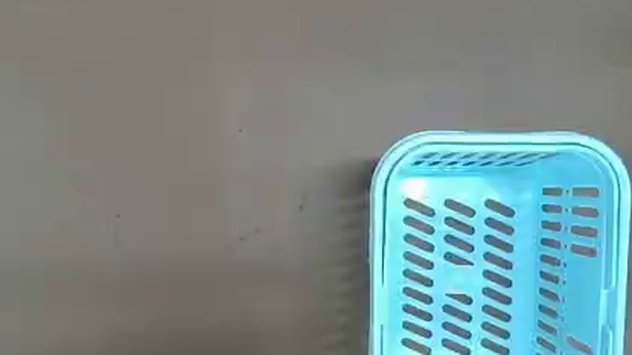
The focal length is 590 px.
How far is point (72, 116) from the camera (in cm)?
61.1
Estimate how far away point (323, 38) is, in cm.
60.0
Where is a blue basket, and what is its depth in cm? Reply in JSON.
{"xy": [500, 236], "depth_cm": 60.7}
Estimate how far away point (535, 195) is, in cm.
59.4
